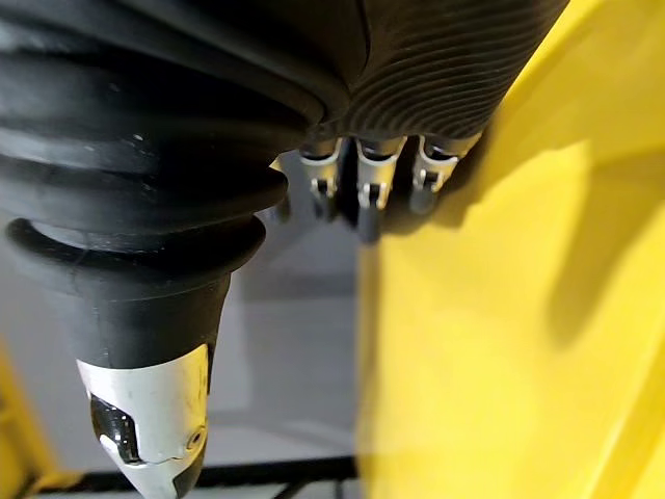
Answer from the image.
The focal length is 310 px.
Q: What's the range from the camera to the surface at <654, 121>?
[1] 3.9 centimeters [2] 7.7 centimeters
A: 2
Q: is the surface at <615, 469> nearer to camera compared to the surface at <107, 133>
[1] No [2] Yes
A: 1
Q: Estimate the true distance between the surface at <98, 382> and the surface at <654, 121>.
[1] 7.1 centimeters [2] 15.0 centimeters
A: 2
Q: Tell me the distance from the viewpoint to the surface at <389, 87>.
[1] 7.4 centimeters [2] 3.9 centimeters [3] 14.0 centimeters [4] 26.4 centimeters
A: 1
